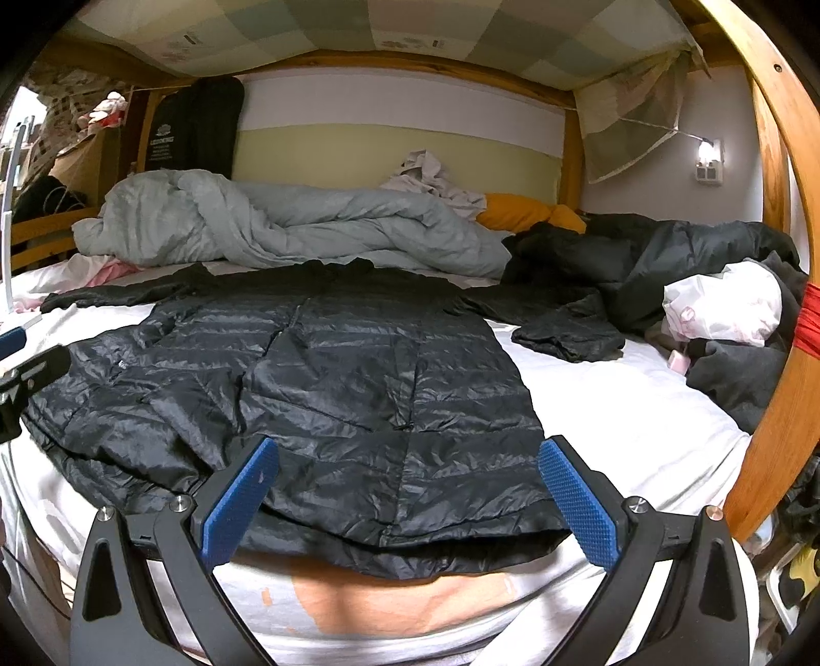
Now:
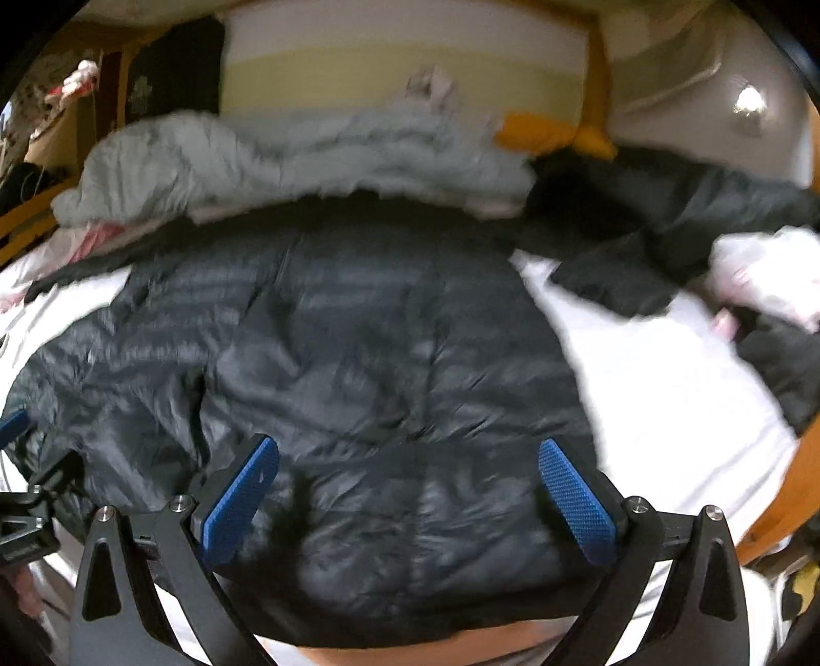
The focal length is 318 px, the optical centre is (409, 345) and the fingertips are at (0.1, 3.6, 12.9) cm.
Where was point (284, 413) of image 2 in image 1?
[306, 404]
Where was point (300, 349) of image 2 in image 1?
[317, 368]
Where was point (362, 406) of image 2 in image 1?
[363, 404]
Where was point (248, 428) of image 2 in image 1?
[277, 413]
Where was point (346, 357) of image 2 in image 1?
[351, 374]
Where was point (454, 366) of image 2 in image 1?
[432, 386]
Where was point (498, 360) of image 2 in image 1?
[466, 383]
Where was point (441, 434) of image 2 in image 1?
[420, 427]
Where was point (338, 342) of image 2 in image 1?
[346, 365]
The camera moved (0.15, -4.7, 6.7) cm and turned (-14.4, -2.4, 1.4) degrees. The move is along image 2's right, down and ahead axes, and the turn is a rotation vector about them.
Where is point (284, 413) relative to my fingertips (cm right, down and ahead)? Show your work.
In image 1: (306, 404)
Lens distortion: small
Without the rotation = (306, 404) rotated by (14.4, 2.4, -1.4) degrees = (322, 325)
Disparity in y = 325 - 413 = -88 px
Pixels from centre = 325 - 345 = -20 px
Depth = (focal length * move down - pixels from centre * move ahead) / disparity = (318 * (-4.7) - (-20) * 6.7) / (-88) = (-1494.6 - (-134)) / (-88) = -1360.6 / (-88) = 15.5 cm
Right of the camera: about -6.6 cm
Down from the camera: about 3.6 cm
From the fingertips = (right, down, depth) - fingertips = (-6.6, 3.6, 15.5) - (0.1, 3.6, 12.9) = (-6.7, 0.0, 2.6) cm
Is that point where the fingertips would close? no
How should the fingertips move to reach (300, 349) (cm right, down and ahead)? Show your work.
In image 1: (317, 368)
Lens distortion: small
Without the rotation = (317, 368) rotated by (14.4, 2.4, -1.4) degrees = (330, 290)
Disparity in y = 290 - 349 = -59 px
Pixels from centre = 290 - 345 = -55 px
Depth = (focal length * move down - pixels from centre * move ahead) / disparity = (318 * (-4.7) - (-55) * 6.7) / (-59) = (-1494.6 - (-368.5)) / (-59) = -1126.1 / (-59) = 19.1 cm
Right of the camera: about -6.8 cm
Down from the camera: about 0.3 cm
From the fingertips = (right, down, depth) - fingertips = (-6.8, 0.3, 19.1) - (0.1, 3.6, 12.9) = (-6.9, -3.3, 6.2) cm
Is that point where the fingertips would close? no
